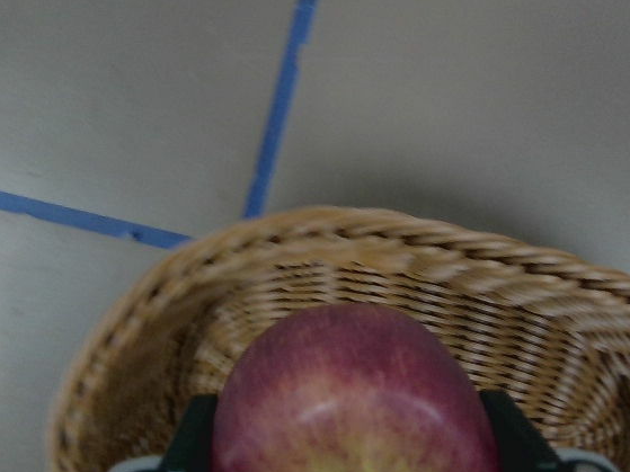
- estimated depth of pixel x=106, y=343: 8.6 inches
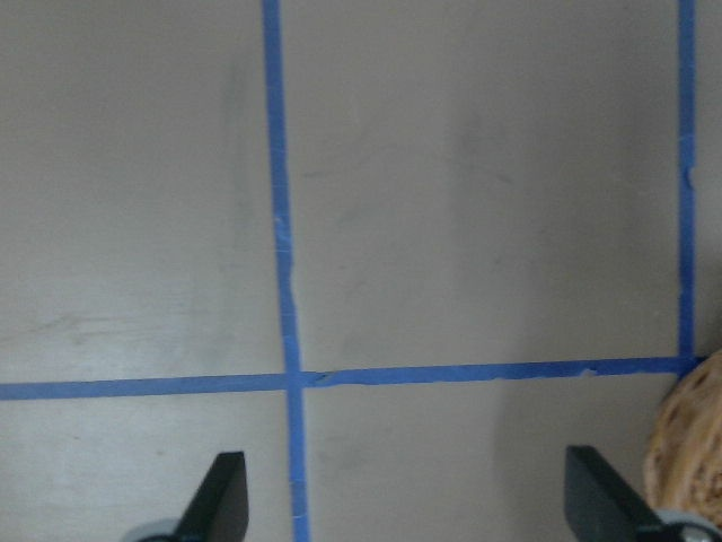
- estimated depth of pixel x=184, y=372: 12.1 inches
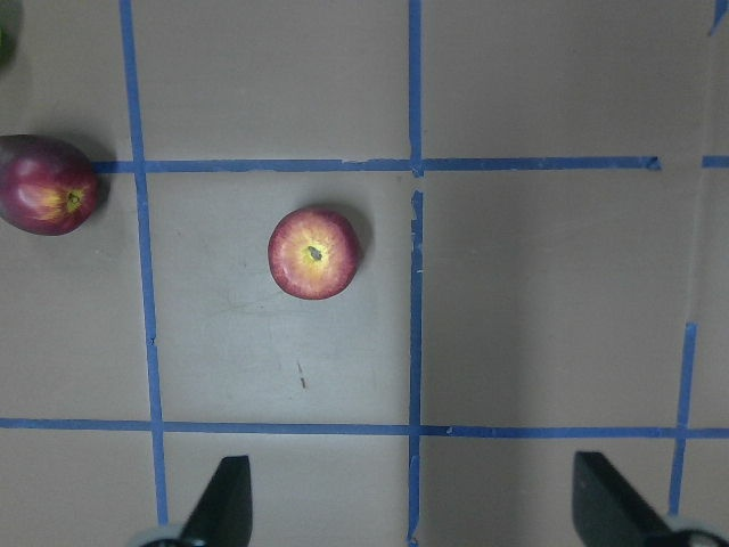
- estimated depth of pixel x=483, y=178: 18.2 inches
